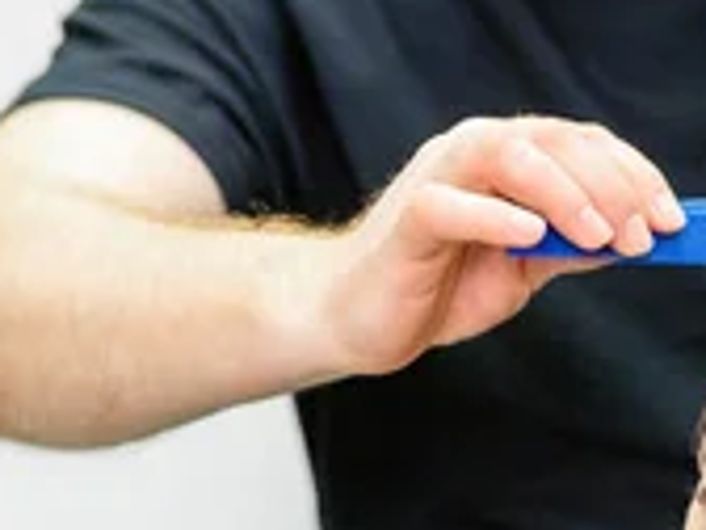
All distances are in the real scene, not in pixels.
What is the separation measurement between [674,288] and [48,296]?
364mm

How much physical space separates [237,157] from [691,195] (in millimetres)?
262

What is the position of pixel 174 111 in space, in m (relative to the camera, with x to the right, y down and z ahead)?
(-0.10, -0.08, 1.83)

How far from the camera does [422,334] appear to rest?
1.56 meters

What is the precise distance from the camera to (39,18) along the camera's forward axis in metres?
3.91

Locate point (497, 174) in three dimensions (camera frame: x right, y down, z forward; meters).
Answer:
(0.06, -0.04, 1.44)

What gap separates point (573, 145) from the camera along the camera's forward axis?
1433 millimetres

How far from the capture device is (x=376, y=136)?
74.7 inches

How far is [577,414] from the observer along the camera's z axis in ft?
6.07

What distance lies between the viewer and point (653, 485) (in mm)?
1844

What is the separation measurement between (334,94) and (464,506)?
249mm

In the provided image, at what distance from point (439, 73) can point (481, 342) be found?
168mm

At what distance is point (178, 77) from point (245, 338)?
28 cm

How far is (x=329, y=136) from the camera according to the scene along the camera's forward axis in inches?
75.7

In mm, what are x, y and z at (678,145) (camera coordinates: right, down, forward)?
(188, -69, 1885)

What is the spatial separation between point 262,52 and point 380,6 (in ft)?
0.25

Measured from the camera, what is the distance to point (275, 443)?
3.95 metres

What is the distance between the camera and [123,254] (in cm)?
169
